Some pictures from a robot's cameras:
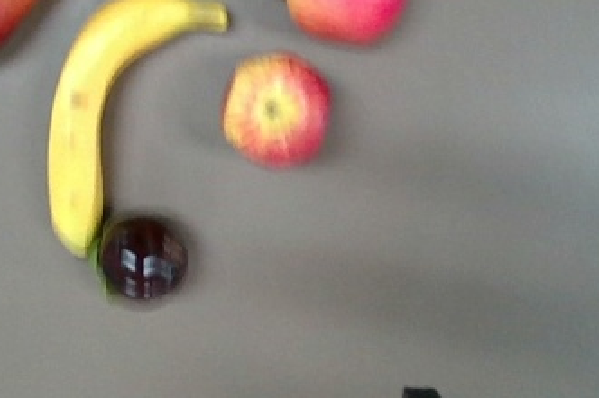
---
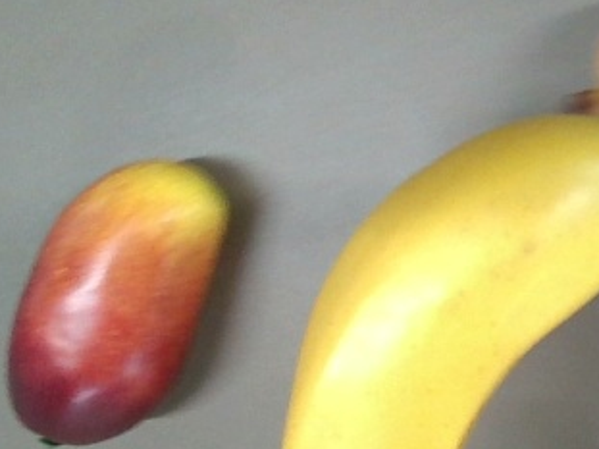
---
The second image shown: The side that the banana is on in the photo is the right.
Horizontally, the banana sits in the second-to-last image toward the left.
